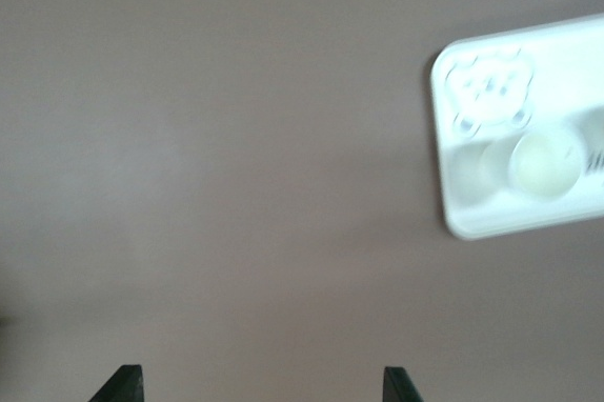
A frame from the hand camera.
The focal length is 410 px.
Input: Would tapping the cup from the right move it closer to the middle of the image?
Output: yes
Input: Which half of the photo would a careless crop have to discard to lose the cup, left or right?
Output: right
